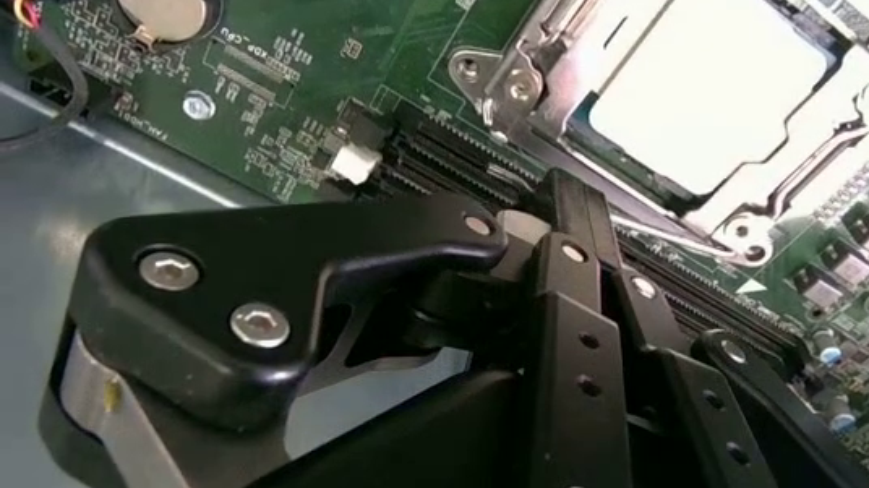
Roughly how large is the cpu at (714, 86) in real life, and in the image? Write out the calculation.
True span ≈ 4.4 cm
Endpoints: (651, 168), (774, 11)
Span in the image = √((774 − 651)² + (168 − 11)²) = 199 px
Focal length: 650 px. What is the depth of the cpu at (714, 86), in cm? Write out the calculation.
Depth = focal length × true span / span in the image = 650 × 4.4 / 199 = 14.4 cm
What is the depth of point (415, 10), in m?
0.147
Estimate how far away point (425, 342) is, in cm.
10.8
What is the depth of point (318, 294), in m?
0.081
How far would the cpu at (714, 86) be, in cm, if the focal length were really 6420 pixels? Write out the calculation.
Depth = focal length × true span / span in the image = 6420 × 4.4 / 199 = 141.9 cm
